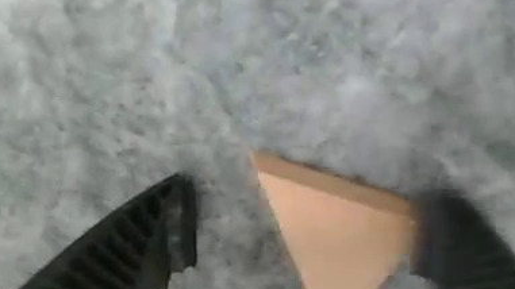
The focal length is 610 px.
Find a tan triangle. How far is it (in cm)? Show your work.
Pixel: (346, 230)
Edge pixels: (290, 250), (405, 200)
Size in pixels = sqrt((405 - 290)^2 + (250 - 200)^2) = 125 px
Actual size ≈ 2.5 cm
Distance from the camera = focal length * actual size / size in pixels = 610 * 2.5 / 125 = 12.2 cm
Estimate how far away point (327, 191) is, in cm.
11.1
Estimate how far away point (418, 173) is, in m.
0.119
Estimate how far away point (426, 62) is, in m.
0.107
